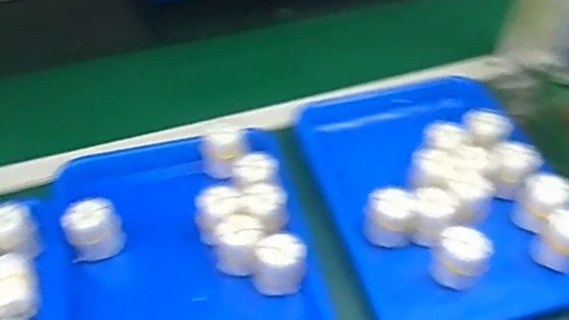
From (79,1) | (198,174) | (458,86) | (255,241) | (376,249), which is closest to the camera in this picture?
(255,241)

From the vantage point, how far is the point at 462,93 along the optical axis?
2.515 ft

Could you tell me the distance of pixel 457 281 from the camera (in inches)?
23.45

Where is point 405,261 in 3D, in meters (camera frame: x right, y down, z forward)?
(0.127, 0.107, 0.616)

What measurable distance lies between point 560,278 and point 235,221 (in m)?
0.331

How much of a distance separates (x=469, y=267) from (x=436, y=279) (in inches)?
2.21

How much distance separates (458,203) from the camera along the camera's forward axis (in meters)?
0.579

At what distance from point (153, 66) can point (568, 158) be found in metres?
0.667

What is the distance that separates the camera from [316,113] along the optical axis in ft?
2.410

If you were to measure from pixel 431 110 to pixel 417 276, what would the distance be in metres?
0.245

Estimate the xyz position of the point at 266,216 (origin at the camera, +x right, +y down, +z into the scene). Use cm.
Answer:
(-1.8, 5.6, 58.2)

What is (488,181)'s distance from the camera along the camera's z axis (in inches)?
23.91

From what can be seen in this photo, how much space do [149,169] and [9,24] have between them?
609mm

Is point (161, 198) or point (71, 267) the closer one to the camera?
point (71, 267)

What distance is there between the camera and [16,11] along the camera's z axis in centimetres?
106.5

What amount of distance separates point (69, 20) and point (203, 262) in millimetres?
740

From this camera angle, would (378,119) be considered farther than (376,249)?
Yes

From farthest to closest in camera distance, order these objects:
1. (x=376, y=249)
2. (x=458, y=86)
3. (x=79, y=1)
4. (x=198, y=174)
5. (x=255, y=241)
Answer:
1. (x=79, y=1)
2. (x=458, y=86)
3. (x=198, y=174)
4. (x=376, y=249)
5. (x=255, y=241)

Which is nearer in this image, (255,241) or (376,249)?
(255,241)

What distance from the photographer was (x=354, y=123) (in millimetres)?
743

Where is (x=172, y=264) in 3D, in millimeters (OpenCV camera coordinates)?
(-120, 112, 628)

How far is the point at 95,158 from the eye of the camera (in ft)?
2.216

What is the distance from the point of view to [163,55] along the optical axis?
989 millimetres
